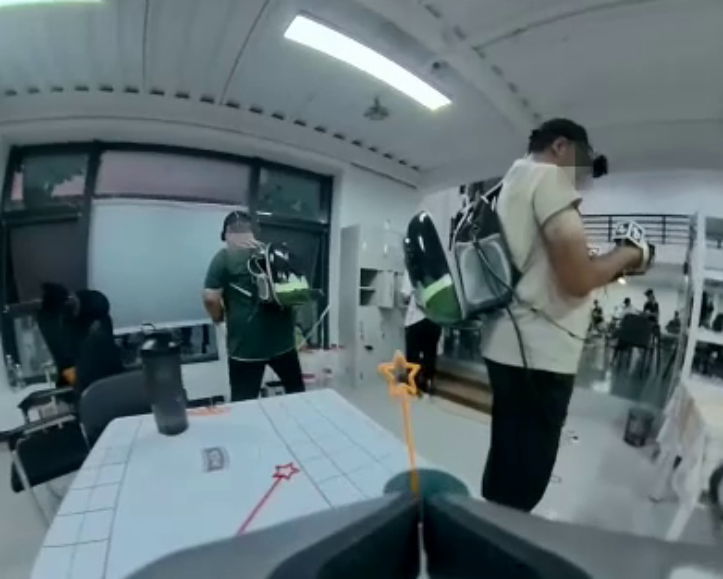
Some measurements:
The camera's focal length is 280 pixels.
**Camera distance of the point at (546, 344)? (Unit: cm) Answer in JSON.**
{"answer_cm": 67}

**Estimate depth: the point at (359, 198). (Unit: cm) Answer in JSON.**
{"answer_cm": 353}

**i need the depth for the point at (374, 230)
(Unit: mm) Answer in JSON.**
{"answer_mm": 3126}

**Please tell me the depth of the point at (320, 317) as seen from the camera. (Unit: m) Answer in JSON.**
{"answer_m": 3.46}

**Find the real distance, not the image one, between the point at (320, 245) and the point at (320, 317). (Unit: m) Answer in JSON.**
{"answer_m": 0.91}

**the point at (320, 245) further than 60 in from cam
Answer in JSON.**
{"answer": true}

